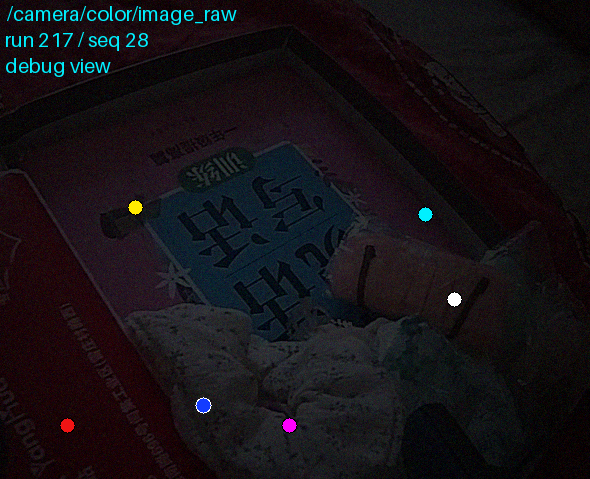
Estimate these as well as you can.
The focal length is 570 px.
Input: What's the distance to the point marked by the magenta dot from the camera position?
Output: roughly 6.8 inches
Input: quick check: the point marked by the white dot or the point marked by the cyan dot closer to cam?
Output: the point marked by the white dot
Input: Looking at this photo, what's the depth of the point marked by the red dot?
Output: roughly 5.8 inches
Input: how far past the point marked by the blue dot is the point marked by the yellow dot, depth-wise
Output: roughly 5.3 inches
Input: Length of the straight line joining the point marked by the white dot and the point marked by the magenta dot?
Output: roughly 5.1 inches
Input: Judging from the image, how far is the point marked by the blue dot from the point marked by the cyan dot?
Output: roughly 9.4 inches
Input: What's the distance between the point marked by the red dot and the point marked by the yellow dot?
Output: roughly 6.3 inches
